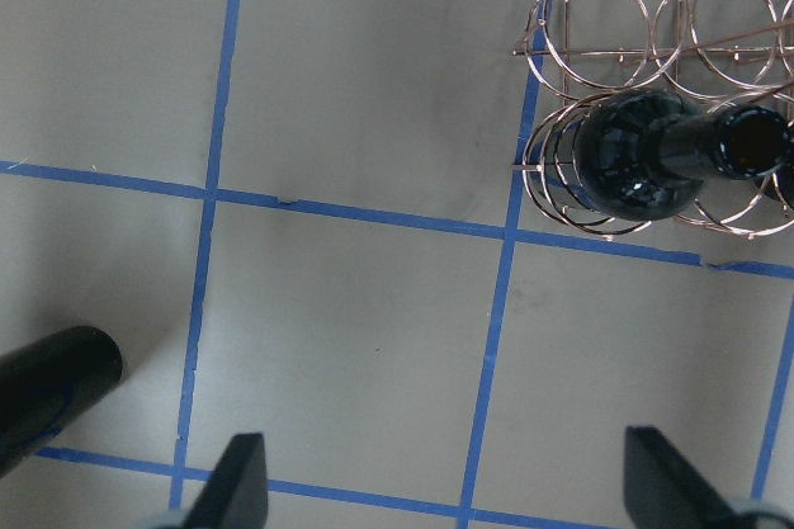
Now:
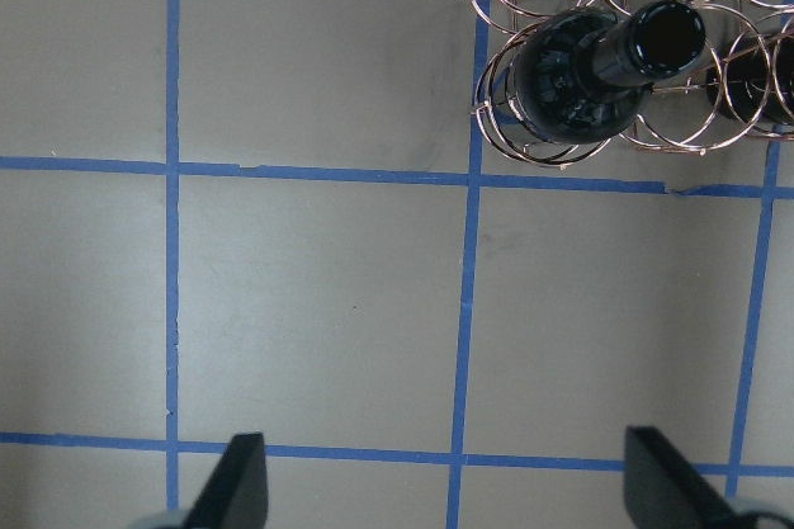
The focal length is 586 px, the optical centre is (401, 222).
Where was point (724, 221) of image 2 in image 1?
[756, 299]
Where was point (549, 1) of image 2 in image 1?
[602, 66]
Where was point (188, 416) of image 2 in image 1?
[198, 443]
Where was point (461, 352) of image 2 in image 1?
[480, 405]
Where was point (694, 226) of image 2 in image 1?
[726, 301]
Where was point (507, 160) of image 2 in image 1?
[546, 218]
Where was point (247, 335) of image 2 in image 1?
[267, 367]
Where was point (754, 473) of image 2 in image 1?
out of view
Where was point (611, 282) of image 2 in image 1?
[638, 349]
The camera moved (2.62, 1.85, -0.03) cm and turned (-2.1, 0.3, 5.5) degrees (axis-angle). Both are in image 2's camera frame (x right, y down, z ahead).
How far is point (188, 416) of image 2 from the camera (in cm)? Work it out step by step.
In image 1: (198, 443)
Lens distortion: small
Without the rotation = (198, 443) rotated by (2.1, -0.3, -5.5) degrees = (218, 437)
Disparity in x = 218 − 188 = 30 px
Pixels from centre = 218 − 401 = -183 px
Depth = (focal length × move right − pixels from centre × move ahead) / disparity = (586 × 2.62 − (-183) × (-0.03)) / 30 = (1535.32 − 5.49) / 30 = 1529.83 / 30 = 51.0 cm
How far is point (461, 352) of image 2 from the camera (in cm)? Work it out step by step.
In image 1: (480, 405)
Lens distortion: small
Without the rotation = (480, 405) rotated by (2.1, -0.3, -5.5) degrees = (492, 373)
Disparity in x = 492 − 461 = 31 px
Pixels from centre = 492 − 401 = 91 px
Depth = (focal length × move right − pixels from centre × move ahead) / disparity = (586 × 2.62 − 91 × (-0.03)) / 31 = (1535.32 − (-2.73)) / 31 = 1538.05 / 31 = 49.6 cm
